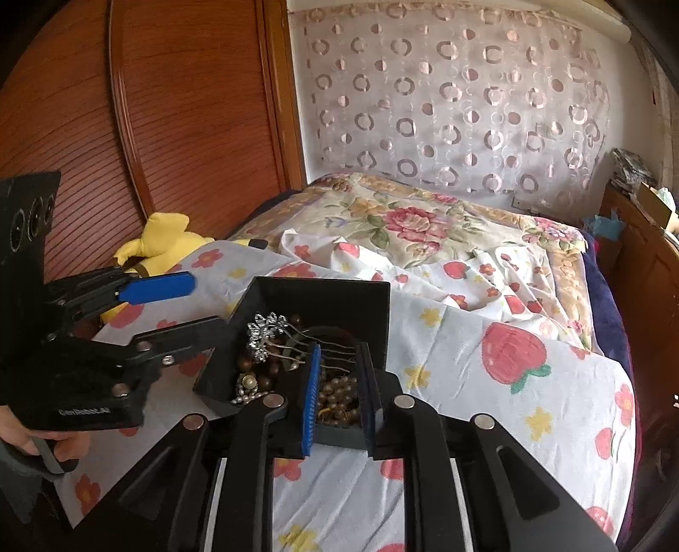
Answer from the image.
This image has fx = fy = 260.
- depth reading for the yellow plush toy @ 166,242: 571 mm
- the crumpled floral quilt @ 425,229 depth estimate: 909 mm
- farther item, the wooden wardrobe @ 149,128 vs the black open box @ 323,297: the wooden wardrobe
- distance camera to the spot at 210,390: 164 mm
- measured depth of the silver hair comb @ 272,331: 218 mm
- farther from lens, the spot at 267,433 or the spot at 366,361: the spot at 366,361
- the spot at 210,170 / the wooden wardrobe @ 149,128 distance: 320 mm
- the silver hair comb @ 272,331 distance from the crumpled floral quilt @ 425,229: 823 mm
